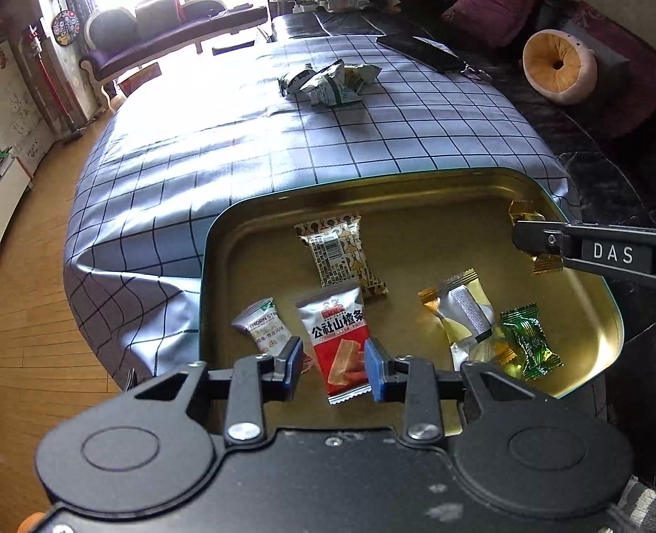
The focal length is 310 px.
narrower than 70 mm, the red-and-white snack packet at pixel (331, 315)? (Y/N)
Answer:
Y
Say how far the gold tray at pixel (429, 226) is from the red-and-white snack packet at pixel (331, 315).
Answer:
Close to 121 mm.
